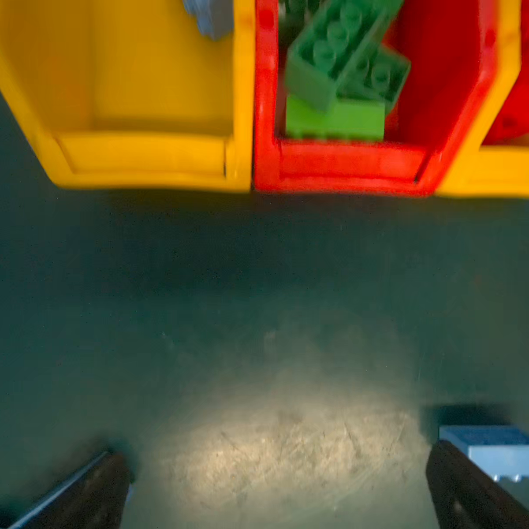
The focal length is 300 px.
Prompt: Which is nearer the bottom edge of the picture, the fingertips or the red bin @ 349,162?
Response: The fingertips.

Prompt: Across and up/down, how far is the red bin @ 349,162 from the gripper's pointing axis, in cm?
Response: 4.9 cm right / 7.1 cm up.

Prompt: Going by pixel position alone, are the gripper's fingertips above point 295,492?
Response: Yes.

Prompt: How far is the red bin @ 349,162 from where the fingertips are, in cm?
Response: 15.2 cm.

